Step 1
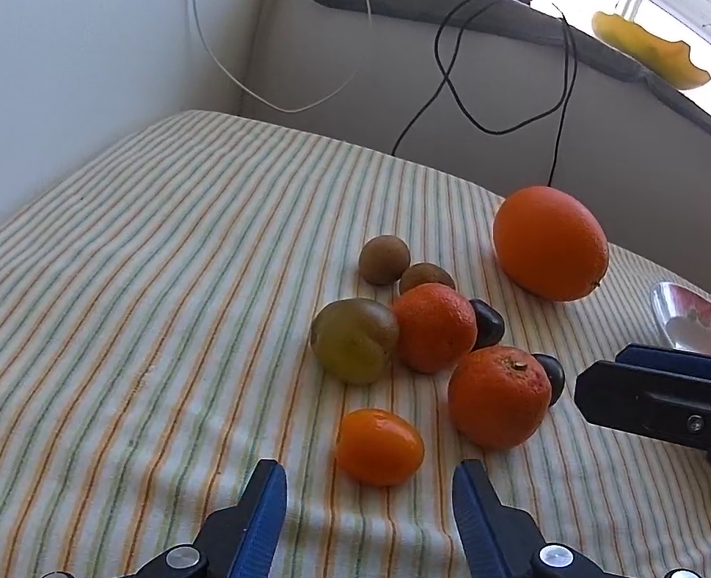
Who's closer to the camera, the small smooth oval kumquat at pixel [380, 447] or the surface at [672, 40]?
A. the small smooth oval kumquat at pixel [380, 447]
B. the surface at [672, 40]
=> A.
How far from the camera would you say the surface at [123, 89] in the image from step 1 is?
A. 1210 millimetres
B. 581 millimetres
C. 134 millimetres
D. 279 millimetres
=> D.
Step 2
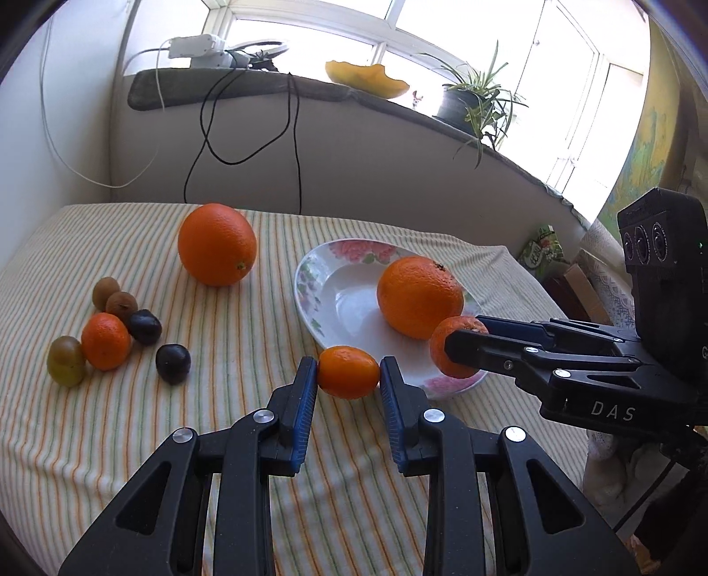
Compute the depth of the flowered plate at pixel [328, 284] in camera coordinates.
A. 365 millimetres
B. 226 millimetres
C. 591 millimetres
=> B.
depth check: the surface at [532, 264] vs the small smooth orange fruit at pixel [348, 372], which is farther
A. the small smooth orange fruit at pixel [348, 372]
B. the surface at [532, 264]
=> B.
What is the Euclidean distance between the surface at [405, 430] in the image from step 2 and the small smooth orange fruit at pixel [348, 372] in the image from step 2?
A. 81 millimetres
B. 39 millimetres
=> B.
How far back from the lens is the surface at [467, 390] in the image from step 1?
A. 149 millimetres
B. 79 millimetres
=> A.
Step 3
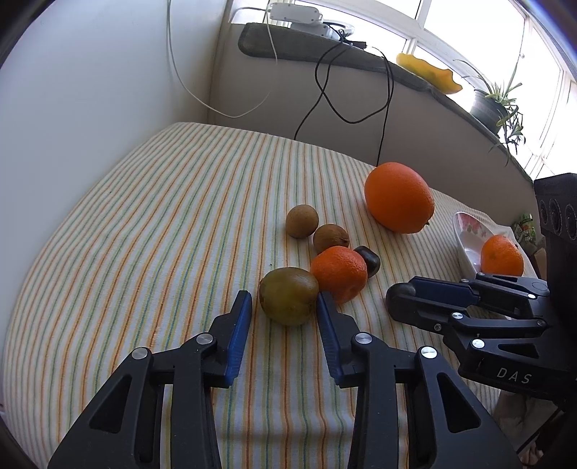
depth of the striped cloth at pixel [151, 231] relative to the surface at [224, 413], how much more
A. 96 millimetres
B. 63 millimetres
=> B.
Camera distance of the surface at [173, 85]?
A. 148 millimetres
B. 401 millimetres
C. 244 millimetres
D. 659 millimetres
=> C.
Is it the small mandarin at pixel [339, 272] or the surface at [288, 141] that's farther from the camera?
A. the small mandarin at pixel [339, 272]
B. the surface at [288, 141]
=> B.
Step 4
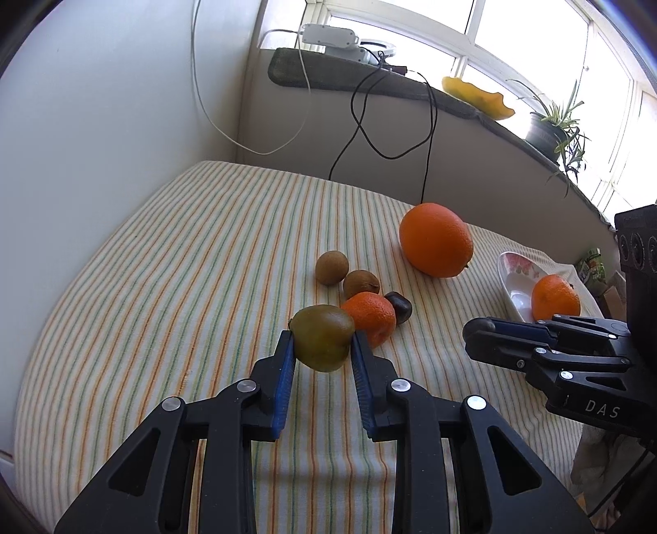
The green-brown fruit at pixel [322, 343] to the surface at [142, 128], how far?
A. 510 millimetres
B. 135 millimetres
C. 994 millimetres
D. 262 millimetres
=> D.
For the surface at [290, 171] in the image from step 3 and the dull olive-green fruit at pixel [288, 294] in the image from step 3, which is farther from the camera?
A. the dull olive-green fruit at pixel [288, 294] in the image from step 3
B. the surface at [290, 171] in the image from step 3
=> B.
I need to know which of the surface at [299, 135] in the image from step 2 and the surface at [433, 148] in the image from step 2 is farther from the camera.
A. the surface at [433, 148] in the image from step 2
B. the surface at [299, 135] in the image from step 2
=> A.
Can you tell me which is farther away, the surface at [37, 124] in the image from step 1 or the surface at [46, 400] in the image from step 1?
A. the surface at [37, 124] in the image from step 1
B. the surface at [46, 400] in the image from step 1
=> A.
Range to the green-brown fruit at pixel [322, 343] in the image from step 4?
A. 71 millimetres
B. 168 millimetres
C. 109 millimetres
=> C.
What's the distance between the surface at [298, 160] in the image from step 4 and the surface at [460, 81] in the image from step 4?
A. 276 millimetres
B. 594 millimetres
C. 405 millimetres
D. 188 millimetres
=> C.
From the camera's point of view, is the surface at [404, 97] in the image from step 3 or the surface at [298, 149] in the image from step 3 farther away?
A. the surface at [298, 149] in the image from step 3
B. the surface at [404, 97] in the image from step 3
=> B.
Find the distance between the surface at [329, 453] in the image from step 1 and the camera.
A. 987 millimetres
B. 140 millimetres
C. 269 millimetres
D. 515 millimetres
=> B.
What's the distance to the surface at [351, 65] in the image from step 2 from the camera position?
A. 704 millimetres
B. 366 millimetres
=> B.
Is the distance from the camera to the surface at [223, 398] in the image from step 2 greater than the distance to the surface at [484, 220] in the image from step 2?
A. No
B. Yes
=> A.
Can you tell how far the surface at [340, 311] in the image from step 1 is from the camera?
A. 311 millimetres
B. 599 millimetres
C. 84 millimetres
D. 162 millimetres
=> D.
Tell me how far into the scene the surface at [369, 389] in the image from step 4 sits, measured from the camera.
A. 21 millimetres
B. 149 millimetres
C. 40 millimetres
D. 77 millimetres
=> D.
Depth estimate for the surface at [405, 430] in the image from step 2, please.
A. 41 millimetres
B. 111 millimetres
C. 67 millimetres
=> C.
